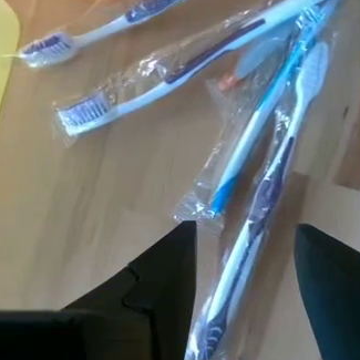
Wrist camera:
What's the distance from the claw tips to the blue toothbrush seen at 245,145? 0.090 metres
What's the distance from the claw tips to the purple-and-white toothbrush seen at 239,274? 0.089 metres
